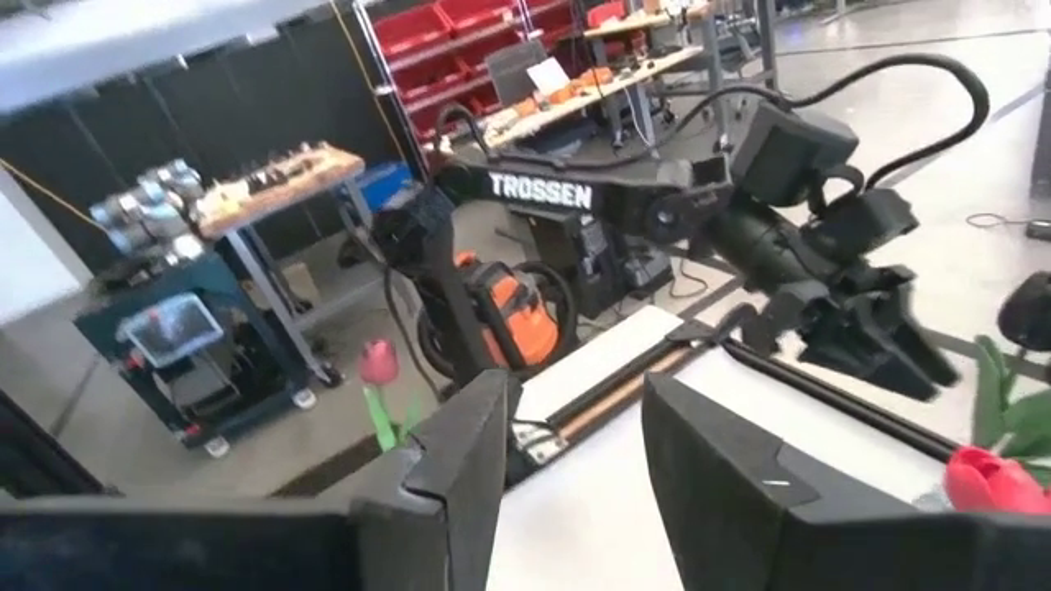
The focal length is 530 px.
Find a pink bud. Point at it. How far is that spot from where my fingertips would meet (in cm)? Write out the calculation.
Where the fingertips would meet: pixel (579, 389), depth: about 10.9 cm
Pink bud: pixel (378, 361), depth: about 50.8 cm
Forward = object depth - fingertip depth = 50.8 - 10.9 = 39.9 cm
Right of the fingertips: about -15.3 cm
Down from the fingertips: about 4.2 cm
Total distance = sqrt(forward^2 + right^2 + down^2) = sqrt(39.9^2 + (-15.3)^2 + 4.2^2) = 42.9 cm
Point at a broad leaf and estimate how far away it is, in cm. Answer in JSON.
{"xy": [987, 416], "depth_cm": 35.0}
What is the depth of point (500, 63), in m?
3.47
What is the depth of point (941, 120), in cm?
305.8
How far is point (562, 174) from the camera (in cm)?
45.4
